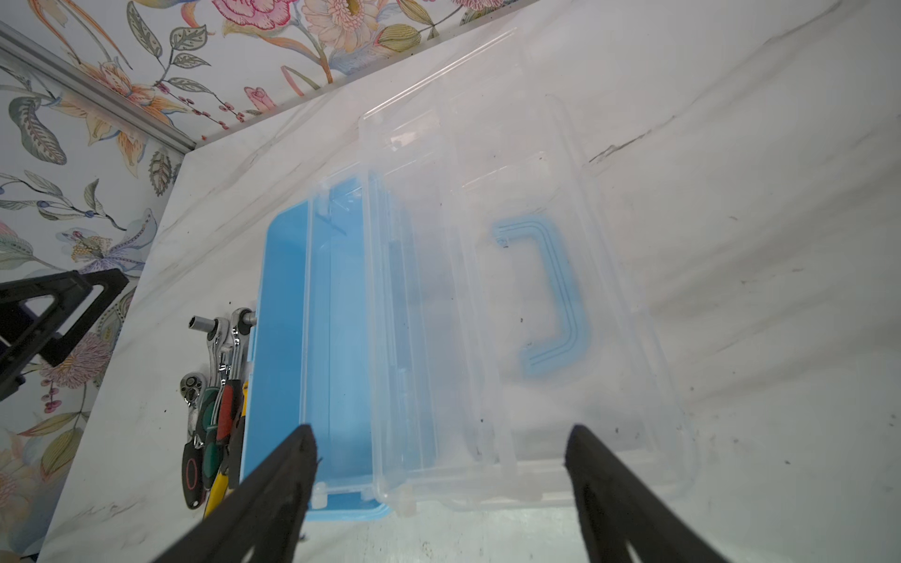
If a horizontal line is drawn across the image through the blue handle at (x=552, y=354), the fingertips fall below it.
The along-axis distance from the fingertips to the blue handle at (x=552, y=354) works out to 13.2 centimetres.
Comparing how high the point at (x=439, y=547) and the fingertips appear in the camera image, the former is lower.
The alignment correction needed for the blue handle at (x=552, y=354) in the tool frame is 9.3 centimetres to the right and 8.4 centimetres down.
